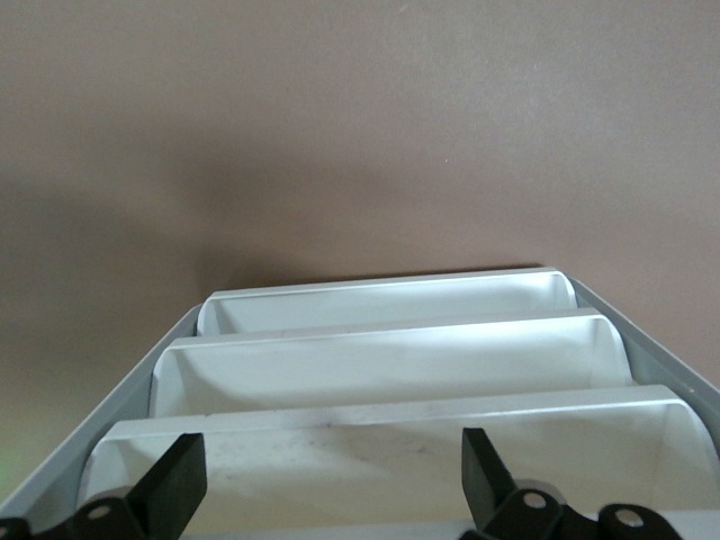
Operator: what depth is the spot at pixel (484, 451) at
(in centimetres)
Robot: 13.1 centimetres.
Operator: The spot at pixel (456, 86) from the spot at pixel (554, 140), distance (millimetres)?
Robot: 75 millimetres.
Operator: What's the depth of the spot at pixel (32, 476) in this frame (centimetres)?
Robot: 16.9 centimetres.
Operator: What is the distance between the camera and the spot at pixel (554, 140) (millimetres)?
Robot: 287 millimetres.
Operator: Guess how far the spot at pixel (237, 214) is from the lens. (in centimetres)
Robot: 30.6 centimetres.
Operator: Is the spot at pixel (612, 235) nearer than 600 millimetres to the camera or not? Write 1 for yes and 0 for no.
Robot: 1
